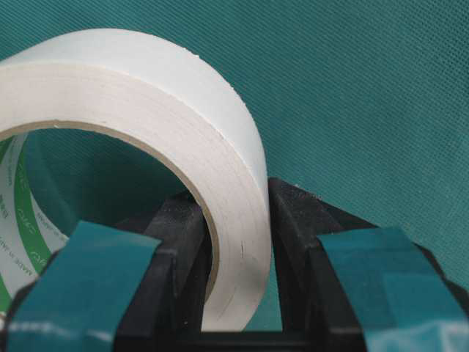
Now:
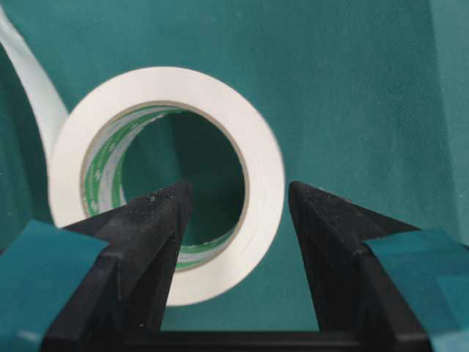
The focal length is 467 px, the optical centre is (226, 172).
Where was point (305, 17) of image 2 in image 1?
out of view
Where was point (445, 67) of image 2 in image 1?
out of view
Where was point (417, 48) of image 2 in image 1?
out of view
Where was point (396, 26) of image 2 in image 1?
out of view
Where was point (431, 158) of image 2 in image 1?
out of view
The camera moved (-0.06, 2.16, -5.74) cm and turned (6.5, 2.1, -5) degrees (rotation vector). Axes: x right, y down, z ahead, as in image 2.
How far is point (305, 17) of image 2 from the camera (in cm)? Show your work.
Match in image 1: out of view, so can't triangulate
Depth by eye ≈ 24.8 cm
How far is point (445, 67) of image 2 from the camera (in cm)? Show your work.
Match in image 1: out of view, so can't triangulate
Depth by eye ≈ 25.5 cm
